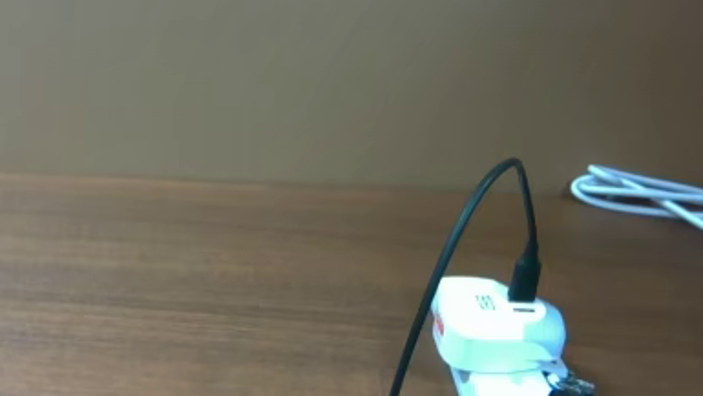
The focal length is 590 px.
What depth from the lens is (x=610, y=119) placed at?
0.648 m

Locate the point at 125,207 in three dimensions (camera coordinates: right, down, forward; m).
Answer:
(-0.220, 0.009, 0.551)

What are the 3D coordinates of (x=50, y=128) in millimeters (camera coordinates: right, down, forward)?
(-315, -73, 580)

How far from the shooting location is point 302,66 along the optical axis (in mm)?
585

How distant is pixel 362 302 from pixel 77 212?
0.285 metres

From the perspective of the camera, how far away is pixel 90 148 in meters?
0.595

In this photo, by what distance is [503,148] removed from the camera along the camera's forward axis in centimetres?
65.0

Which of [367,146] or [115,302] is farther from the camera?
[367,146]

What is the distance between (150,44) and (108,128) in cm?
10.1

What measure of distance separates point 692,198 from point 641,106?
4.20 inches

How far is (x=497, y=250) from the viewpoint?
0.546m

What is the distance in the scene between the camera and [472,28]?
0.589m

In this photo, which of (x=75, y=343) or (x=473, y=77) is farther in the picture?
(x=473, y=77)

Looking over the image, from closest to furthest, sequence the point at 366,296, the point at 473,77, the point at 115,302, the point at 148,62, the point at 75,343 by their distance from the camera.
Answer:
the point at 75,343
the point at 115,302
the point at 366,296
the point at 148,62
the point at 473,77

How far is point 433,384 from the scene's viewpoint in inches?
14.97

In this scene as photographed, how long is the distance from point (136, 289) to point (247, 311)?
89 mm

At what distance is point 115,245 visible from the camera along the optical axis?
1.597ft

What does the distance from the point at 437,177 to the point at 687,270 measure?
23.3 centimetres

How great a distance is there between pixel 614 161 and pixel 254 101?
1.252 feet

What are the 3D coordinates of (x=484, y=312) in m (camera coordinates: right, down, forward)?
(0.075, 0.067, 0.359)

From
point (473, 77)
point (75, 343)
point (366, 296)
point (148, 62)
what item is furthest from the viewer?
point (473, 77)

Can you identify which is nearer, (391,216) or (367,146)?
(391,216)

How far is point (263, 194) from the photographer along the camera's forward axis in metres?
0.606
